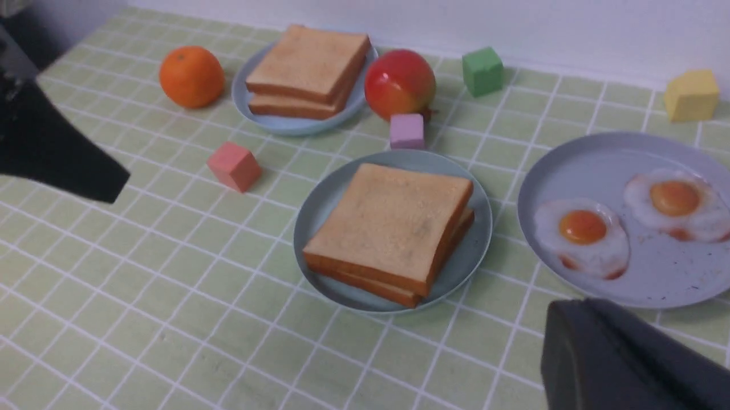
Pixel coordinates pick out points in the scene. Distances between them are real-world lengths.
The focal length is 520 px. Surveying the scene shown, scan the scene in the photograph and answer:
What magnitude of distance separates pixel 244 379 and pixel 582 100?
0.44 m

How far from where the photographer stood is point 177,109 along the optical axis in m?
0.69

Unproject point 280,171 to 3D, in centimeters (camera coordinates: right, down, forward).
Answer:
(-10.7, -4.8, 57.9)

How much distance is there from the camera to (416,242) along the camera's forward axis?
422mm

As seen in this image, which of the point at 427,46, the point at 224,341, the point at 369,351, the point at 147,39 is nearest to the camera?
the point at 369,351

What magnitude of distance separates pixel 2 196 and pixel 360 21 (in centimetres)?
50.1

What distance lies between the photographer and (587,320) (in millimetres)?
96

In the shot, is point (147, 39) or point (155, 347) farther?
point (147, 39)

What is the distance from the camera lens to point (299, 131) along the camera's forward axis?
1.955 ft

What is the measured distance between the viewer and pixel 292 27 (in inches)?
27.04

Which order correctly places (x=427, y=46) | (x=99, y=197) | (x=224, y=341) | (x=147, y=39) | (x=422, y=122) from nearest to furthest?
(x=99, y=197)
(x=224, y=341)
(x=422, y=122)
(x=427, y=46)
(x=147, y=39)

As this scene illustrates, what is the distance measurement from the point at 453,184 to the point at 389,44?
0.31 meters

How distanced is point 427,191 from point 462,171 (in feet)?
0.21

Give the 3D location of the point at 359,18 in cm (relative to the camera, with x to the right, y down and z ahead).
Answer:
(-2.2, -25.7, 67.9)

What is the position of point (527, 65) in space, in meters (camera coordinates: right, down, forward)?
(0.177, -0.176, 0.610)

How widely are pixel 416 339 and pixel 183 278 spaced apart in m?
0.24

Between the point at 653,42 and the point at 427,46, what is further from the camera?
the point at 427,46

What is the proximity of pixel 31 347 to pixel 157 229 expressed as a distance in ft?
0.52

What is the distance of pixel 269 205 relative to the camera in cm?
55.0

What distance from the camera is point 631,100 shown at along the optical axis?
0.55m

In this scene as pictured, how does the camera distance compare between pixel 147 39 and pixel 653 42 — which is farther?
pixel 147 39

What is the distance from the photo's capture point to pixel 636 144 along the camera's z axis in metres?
0.49

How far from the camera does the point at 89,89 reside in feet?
2.48
